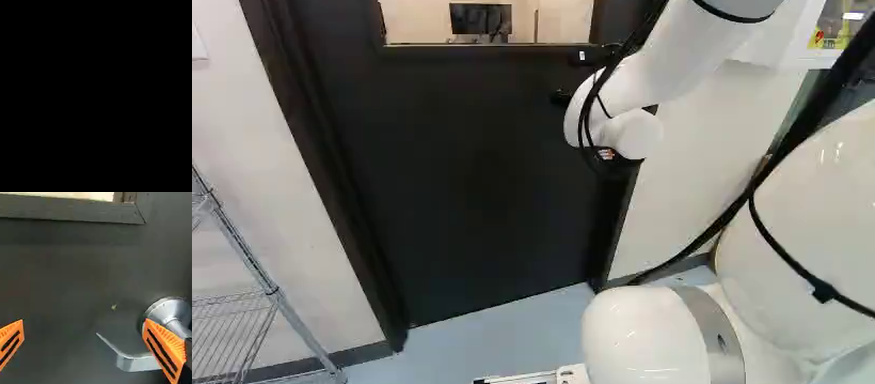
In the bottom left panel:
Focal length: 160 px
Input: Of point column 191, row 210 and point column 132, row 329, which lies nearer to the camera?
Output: point column 191, row 210
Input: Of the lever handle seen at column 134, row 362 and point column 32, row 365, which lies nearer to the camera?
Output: lever handle seen at column 134, row 362
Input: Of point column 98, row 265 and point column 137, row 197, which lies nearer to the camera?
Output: point column 137, row 197
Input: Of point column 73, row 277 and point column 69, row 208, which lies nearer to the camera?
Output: point column 69, row 208
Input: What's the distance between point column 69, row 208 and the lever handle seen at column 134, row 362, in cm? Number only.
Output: 18.1
